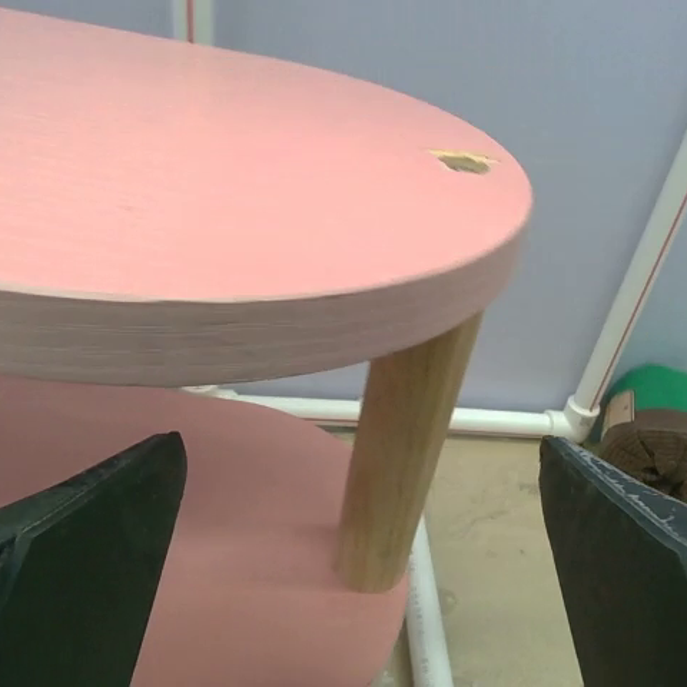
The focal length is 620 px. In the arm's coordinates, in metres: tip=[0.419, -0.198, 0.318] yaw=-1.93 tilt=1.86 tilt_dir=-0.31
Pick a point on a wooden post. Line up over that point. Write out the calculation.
Wooden post: at (414, 382)
Going straight down, the gripper lands at: (359, 448)
Error right in the image ~ 0.015 m
Error up in the image ~ 0.038 m
Image right, in the arm's axes = (cos(yaw), sin(yaw)) = (cos(-1.93), sin(-1.93)) = (-0.352, -0.936)
Image up, in the arm's axes = (-sin(yaw), cos(yaw)) = (0.936, -0.352)
Move = error right * image right + error up * image up = 0.015 * (-0.352, -0.936) + 0.038 * (0.936, -0.352) = (0.030, -0.027) m
Target = tip + move = (0.419, -0.198) + (0.030, -0.027) = (0.449, -0.225) m
Length of the move = sqrt(0.030**2 + (-0.027)**2) = 0.040 m
Already lined up (within 0.02 m)? 0.040 >= 0.02, so no
